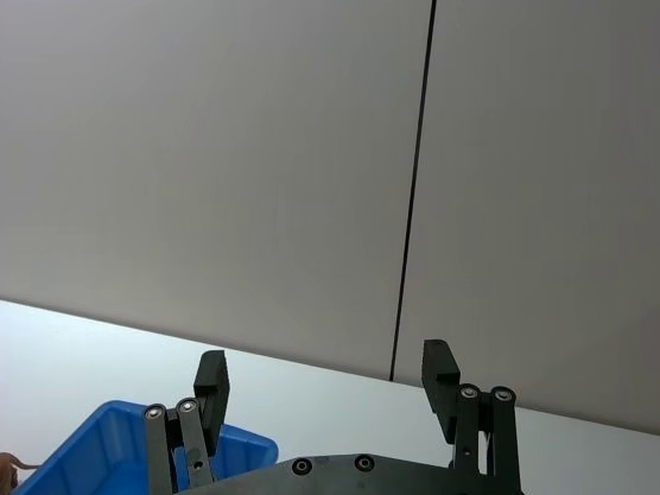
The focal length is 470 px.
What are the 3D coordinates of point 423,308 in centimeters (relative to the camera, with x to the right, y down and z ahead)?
(10.8, 7.0, 54.9)

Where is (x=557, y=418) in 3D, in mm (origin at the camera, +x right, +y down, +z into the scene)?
(258, 194, 540)

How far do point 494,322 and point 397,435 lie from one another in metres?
0.165

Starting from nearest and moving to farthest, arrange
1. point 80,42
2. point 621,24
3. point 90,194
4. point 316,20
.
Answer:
point 621,24 → point 316,20 → point 80,42 → point 90,194

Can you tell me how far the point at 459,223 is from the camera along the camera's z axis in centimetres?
50.1

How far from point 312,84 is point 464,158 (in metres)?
0.174

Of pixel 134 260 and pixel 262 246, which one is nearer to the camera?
pixel 262 246

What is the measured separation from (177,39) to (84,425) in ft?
1.332

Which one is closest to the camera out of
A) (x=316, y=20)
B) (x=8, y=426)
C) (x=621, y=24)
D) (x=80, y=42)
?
(x=621, y=24)

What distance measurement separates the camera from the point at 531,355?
1.755 feet

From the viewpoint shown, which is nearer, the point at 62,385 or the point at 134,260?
the point at 62,385

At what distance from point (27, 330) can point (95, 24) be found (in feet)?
1.414

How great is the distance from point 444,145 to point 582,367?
29.0cm

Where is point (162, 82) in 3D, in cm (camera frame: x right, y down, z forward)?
(-19.5, -19.1, 53.0)

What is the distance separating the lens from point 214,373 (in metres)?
0.156

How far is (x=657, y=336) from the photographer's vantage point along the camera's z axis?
1.607ft

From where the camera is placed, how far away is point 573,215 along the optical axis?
0.469m

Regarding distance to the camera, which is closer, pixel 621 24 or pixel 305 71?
pixel 621 24

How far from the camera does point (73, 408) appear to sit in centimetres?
52.5

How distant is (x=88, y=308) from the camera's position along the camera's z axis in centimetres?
69.2

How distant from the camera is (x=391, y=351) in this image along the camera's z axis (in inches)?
22.91

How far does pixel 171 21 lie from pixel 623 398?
25.48 inches

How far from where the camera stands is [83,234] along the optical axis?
0.644 metres
